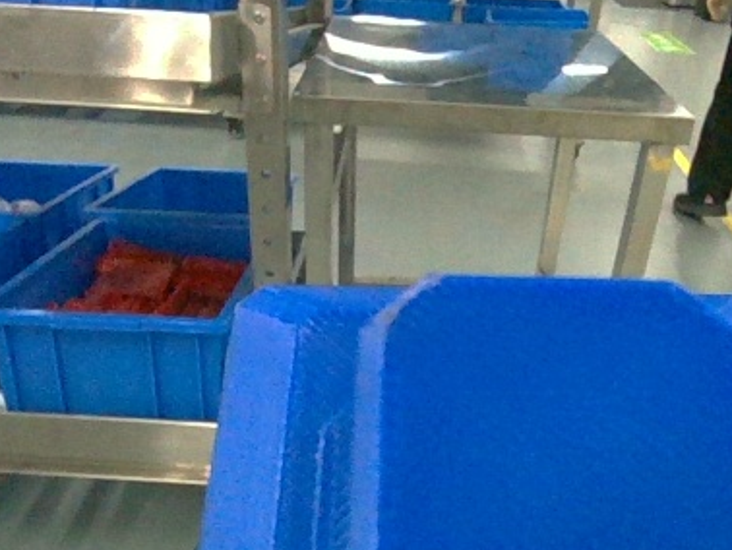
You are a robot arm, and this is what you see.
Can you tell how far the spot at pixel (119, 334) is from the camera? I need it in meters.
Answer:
1.081 meters.
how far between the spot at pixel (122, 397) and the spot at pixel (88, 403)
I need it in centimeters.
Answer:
5.3 centimeters.
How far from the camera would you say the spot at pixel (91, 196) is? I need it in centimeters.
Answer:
179.9 centimeters.
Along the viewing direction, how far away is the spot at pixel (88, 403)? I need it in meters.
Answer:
1.126 meters.
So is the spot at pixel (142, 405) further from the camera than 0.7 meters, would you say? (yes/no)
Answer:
Yes.
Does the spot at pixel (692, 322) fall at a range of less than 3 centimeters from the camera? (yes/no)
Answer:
No.
